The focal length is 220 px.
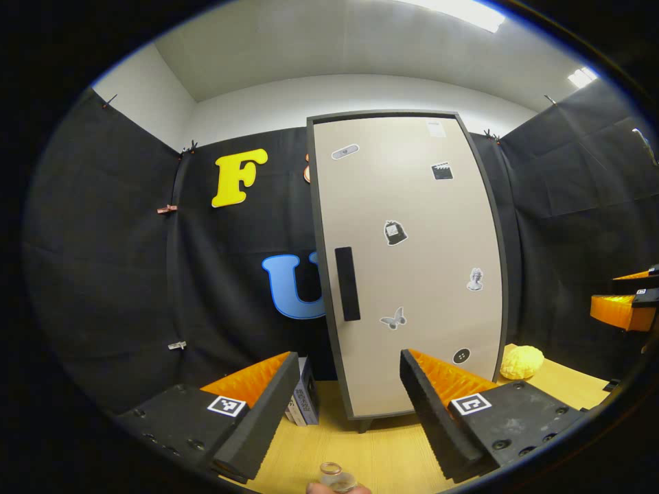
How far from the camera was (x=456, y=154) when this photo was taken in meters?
0.37

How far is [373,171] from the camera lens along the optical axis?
40.3 centimetres

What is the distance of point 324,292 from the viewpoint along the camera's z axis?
409mm

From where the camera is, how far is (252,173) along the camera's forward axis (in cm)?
94.2

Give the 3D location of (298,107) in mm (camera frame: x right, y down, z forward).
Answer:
(-199, -903, 1009)

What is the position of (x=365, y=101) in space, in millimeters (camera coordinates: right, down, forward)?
(183, -944, 984)

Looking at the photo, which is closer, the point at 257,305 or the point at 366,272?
the point at 366,272

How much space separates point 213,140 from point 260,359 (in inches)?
51.48

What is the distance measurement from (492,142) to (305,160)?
114.1cm

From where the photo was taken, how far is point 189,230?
0.89 m

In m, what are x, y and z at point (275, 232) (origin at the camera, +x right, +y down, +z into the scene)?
(-0.227, -0.067, 0.900)

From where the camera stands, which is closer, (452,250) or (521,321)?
(452,250)

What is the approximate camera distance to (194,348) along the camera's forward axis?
0.81 meters

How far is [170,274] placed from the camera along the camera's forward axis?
0.83m

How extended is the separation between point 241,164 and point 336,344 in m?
0.99

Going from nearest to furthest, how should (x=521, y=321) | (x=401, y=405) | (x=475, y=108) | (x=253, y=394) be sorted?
(x=253, y=394) → (x=401, y=405) → (x=521, y=321) → (x=475, y=108)

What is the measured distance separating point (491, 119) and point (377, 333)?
5.223 feet

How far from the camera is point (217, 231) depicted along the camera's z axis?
905 millimetres

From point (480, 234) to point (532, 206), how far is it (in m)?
0.93

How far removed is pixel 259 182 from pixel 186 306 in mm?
741

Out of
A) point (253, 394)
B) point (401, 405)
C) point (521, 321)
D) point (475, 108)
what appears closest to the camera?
point (253, 394)

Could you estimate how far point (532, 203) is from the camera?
0.78m

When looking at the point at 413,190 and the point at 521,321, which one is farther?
the point at 521,321
